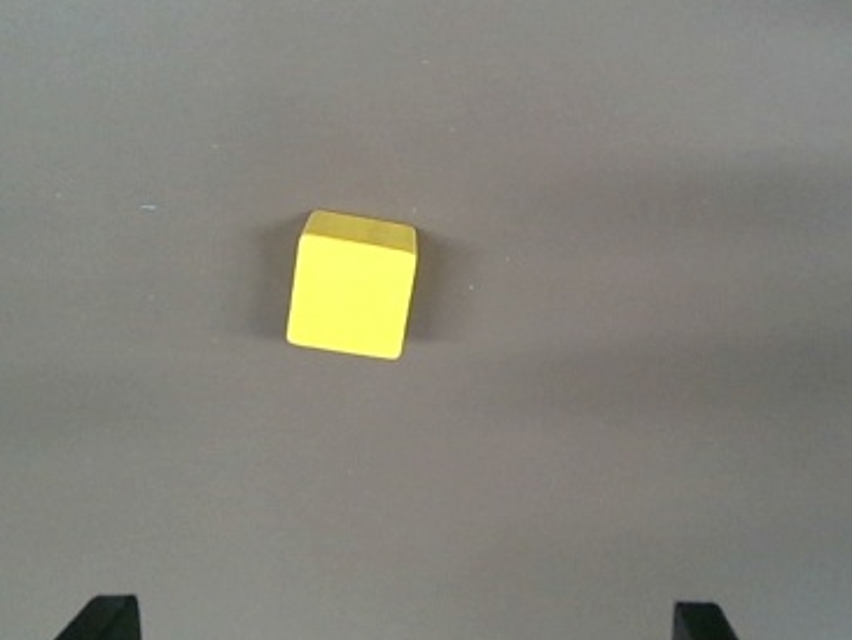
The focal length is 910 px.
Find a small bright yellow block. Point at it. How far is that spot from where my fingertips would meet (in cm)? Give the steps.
Where the fingertips would meet: pixel (415, 624), depth ≈ 16.4 cm
Small bright yellow block: pixel (358, 262), depth ≈ 37.6 cm
Ahead = object depth - fingertip depth = 37.6 - 16.4 = 21.2 cm
Right of the fingertips ≈ -3.7 cm
Down from the fingertips ≈ -7.3 cm
Distance = √(ahead² + right² + down²) = √(21.2² + (-3.7)² + (-7.3)²) = 22.7 cm
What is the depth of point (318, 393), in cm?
44.5
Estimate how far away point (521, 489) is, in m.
0.468
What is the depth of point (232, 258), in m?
0.421
